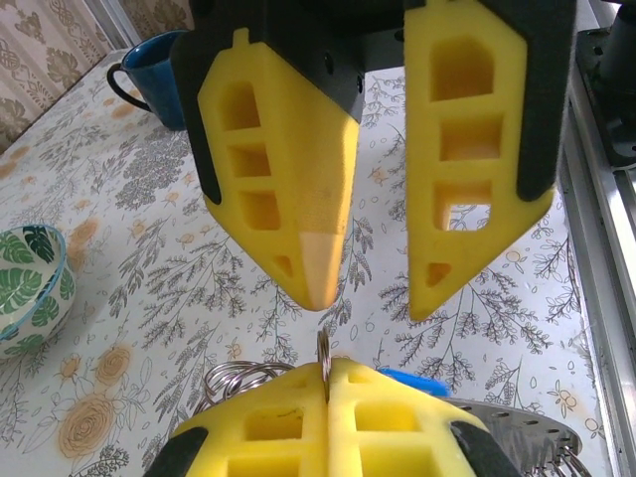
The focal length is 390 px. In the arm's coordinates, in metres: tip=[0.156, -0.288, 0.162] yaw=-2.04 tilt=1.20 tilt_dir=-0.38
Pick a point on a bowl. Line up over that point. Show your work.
Bowl: at (30, 283)
Spot straight below the gripper: below the picture
Offset right in the picture ≈ -0.300 m
Offset up in the picture ≈ 0.165 m
Picture right, in the arm's axes = (cos(yaw), sin(yaw)) = (cos(-2.04), sin(-2.04)) = (-0.452, -0.892)
Picture up, in the arm's axes = (-sin(yaw), cos(yaw)) = (0.892, -0.452)
Move = offset right * picture right + offset up * picture up = -0.300 * (-0.452, -0.892) + 0.165 * (0.892, -0.452) = (0.283, 0.193) m
Target = tip + move = (0.156, -0.288) + (0.283, 0.193) = (0.439, -0.095) m
Distance to move = sqrt(0.283^2 + 0.193^2) = 0.343 m
Lined up to begin with (within 0.02 m)? 0.343 >= 0.02, so no
